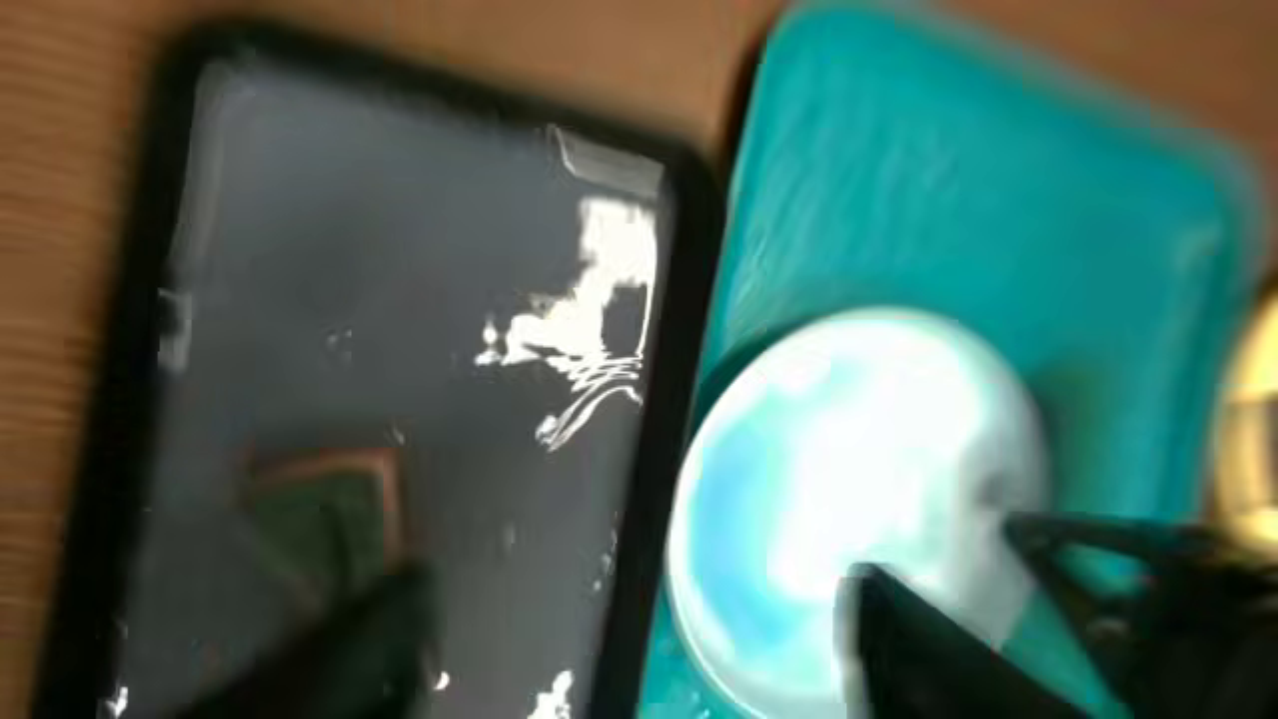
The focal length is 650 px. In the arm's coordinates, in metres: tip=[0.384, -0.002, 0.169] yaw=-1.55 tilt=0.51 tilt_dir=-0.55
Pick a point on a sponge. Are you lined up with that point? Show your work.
Sponge: pixel (328, 508)
Where the gripper would land: (514, 433)
Offset right in the image ~ -0.063 m
Offset up in the image ~ -0.021 m
Image right, in the arm's axes = (cos(yaw), sin(yaw)) = (cos(-1.55), sin(-1.55)) = (0.021, -1.000)
Image up, in the arm's axes = (-sin(yaw), cos(yaw)) = (1.000, 0.021)
Move = offset right * image right + offset up * image up = -0.063 * (0.021, -1.000) + (-0.021) * (1.000, 0.021) = (-0.022, 0.063) m
Goal = tip + move = (0.384, -0.002) + (-0.022, 0.063) = (0.362, 0.061) m
Length of the move = sqrt((-0.022)**2 + 0.063**2) = 0.067 m
Lined up (within 0.02 m)? 0.067 >= 0.02, so no
